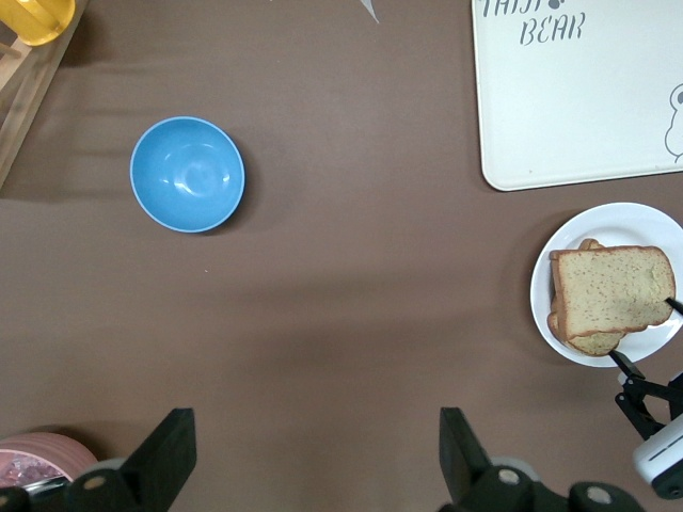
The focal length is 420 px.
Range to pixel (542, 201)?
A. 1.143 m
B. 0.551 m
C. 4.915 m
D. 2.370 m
B
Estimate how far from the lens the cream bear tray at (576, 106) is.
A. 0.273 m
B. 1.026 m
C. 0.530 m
C
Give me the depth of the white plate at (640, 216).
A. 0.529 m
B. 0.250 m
A
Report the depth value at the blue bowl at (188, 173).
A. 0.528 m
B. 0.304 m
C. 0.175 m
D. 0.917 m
A
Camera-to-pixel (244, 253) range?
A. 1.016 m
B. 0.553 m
B
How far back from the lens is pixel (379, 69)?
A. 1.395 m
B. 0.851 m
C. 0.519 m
C
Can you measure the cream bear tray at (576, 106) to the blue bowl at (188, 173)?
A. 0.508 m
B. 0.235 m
A
